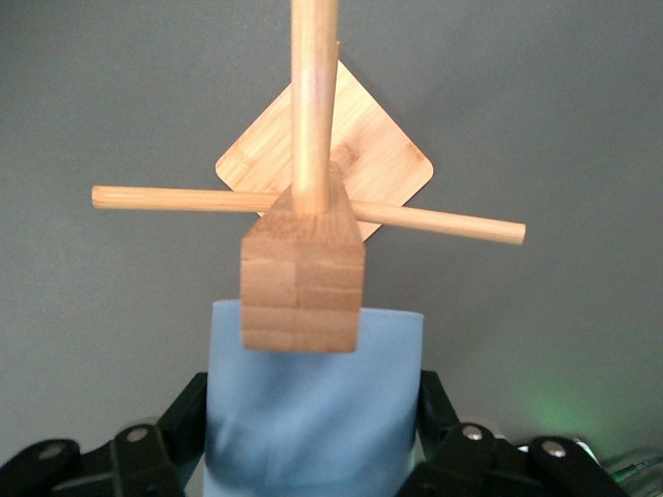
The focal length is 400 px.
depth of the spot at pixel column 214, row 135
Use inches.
15.4 inches

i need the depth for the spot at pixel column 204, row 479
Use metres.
0.126 metres

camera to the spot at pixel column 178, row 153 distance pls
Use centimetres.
39.6 centimetres

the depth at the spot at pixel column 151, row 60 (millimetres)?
373 millimetres

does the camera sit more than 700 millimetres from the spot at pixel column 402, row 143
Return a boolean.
false

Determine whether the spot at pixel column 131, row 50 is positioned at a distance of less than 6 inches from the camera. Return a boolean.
false

